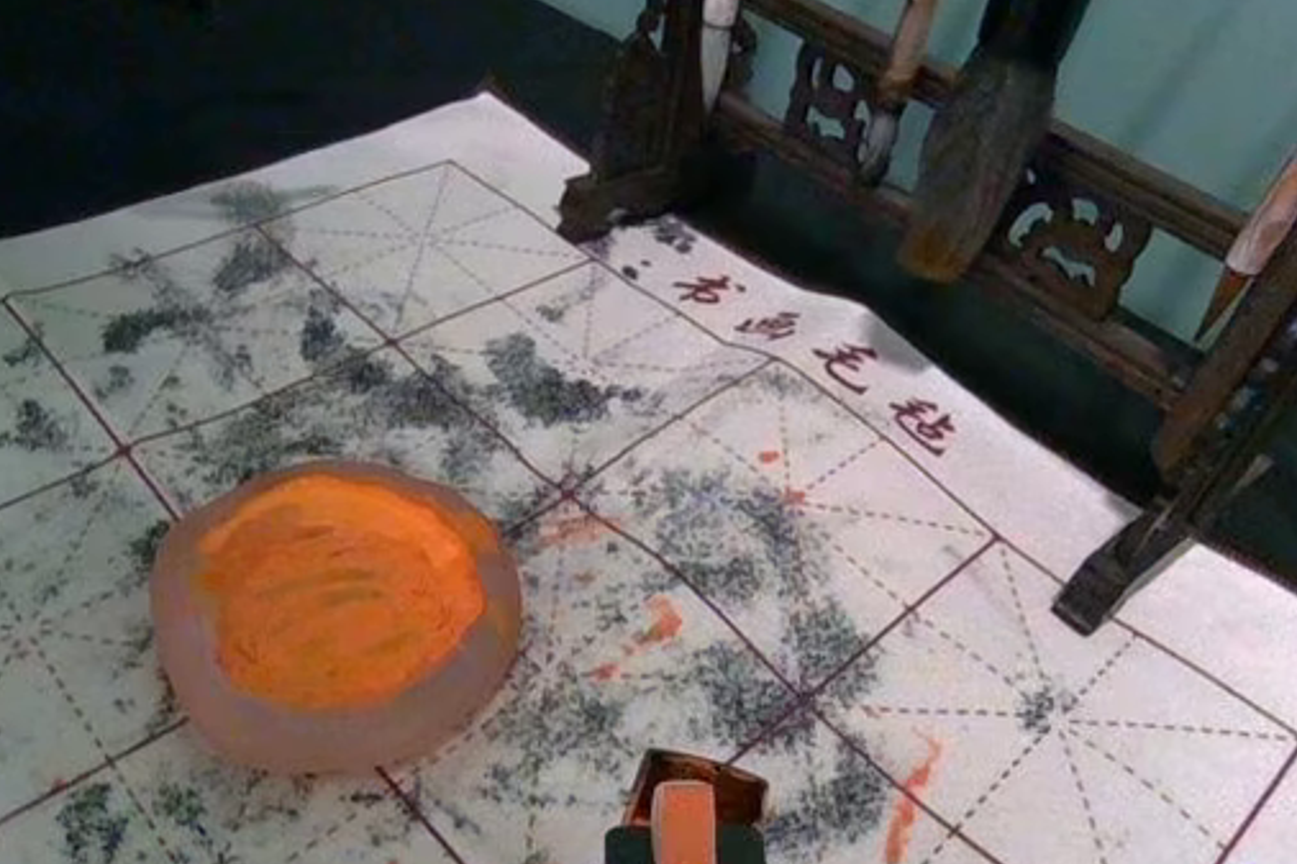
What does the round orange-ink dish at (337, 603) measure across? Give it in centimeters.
9.4

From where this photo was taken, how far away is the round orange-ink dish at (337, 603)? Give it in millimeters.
266

